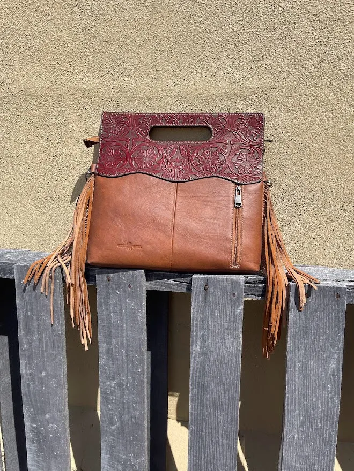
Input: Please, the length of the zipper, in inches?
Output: 5.4 in
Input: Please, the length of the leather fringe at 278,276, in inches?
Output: 11.7 in
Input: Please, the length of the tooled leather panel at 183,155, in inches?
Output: 11.3 in
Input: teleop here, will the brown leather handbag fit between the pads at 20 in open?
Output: Yes
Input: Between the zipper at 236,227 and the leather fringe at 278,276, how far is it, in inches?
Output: 4.2 in
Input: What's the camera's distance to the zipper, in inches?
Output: 29.5 in
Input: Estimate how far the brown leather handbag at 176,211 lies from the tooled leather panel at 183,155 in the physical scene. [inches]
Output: 4.1 in
